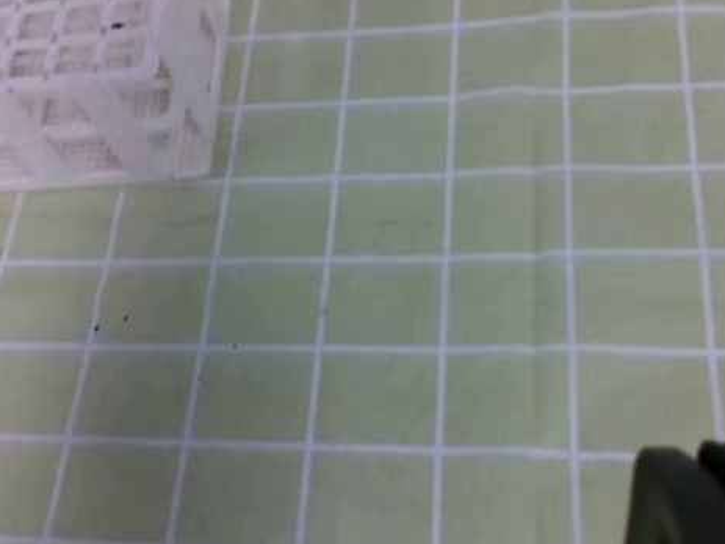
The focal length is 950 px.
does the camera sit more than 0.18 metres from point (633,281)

yep

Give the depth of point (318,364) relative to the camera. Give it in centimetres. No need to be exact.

about 36 centimetres

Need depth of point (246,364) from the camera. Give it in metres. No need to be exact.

about 0.37 metres

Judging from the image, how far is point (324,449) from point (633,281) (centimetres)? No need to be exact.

about 13 centimetres

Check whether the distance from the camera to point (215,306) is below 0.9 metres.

yep

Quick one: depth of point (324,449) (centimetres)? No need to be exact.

about 35 centimetres

